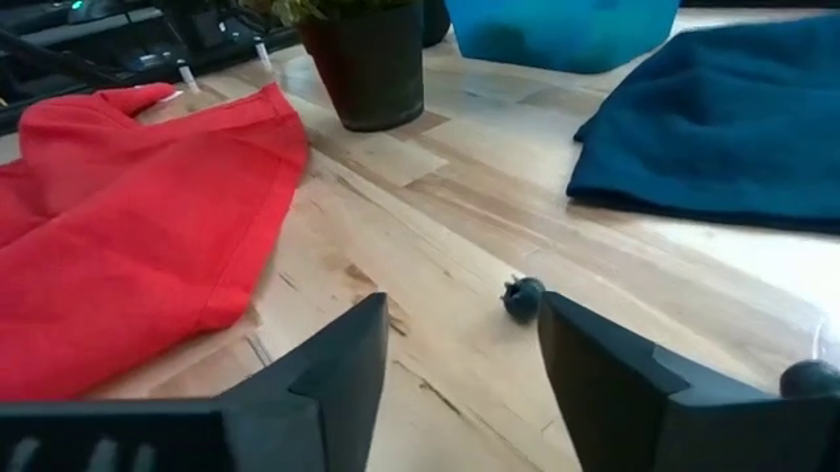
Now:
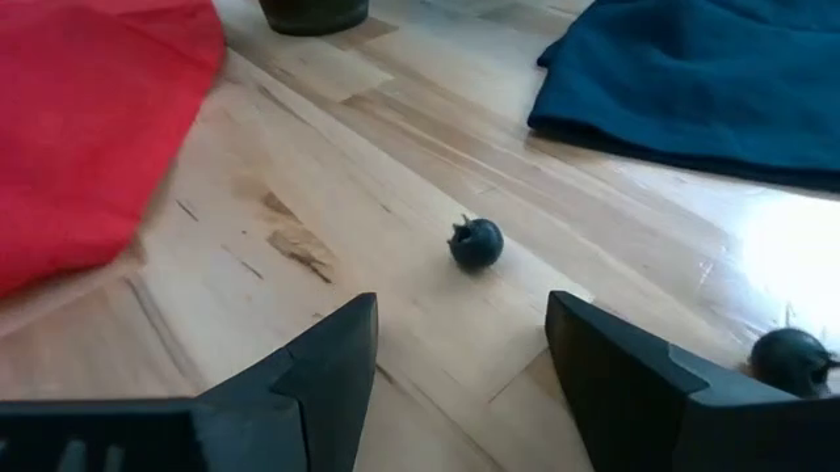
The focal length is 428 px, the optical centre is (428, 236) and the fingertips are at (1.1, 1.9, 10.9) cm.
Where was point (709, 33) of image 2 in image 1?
[730, 99]
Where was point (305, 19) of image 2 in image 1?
[371, 118]
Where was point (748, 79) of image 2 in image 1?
[769, 138]
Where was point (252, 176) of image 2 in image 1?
[336, 251]
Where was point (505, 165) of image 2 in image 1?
[549, 231]
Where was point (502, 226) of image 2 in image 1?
[546, 282]
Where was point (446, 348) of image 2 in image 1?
[504, 386]
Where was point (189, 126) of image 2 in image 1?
[285, 214]
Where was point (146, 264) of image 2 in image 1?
[260, 325]
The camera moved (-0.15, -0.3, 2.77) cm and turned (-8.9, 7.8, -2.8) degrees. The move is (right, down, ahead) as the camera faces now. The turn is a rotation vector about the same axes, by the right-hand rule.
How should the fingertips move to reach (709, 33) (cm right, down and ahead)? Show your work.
Match in image 1: (730, 99)
Lens distortion: small
Without the rotation = (730, 99) rotated by (8.9, -7.8, 2.8) degrees = (672, 50)
Disparity in x = 672 - 709 = -37 px
Pixels from centre = 672 - 428 = 244 px
Depth = (focal length * move right - pixels from centre * move ahead) / disparity = (428 * (-0.15) - 244 * 2.77) / (-37) = (-64.2 - 675.88) / (-37) = -740.08 / (-37) = 20.0 cm
Right of the camera ~ 13.3 cm
Down from the camera ~ -9.7 cm
Offset = (right, down, depth) - fingertips = (13.3, -9.7, 20.0) - (1.1, 1.9, 10.9) = (12.2, -11.6, 9.1) cm
Would the fingertips close on that exact spot? no
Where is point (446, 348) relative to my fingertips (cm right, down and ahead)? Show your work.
Match in image 1: (504, 386)
Lens distortion: small
Without the rotation = (504, 386) rotated by (8.9, -7.8, 2.8) degrees = (438, 315)
Disparity in y = 315 - 348 = -33 px
Pixels from centre = 315 - 236 = 79 px
Depth = (focal length * move down - pixels from centre * move ahead) / disparity = (428 * (-0.3) - 79 * 2.77) / (-33) = (-128.4 - 218.83) / (-33) = -347.23 / (-33) = 10.5 cm
Right of the camera = (x - centre x) * depth / focal length = (446 - 428) * 10.5 / 428 = 0.4 cm
Down from the camera = (y - centre y) * depth / focal length = (348 - 236) * 10.5 / 428 = 2.7 cm
Offset = (right, down, depth) - fingertips = (0.4, 2.7, 10.5) - (1.1, 1.9, 10.9) = (-0.7, 0.8, -0.4) cm
Would the fingertips close on that exact spot? yes
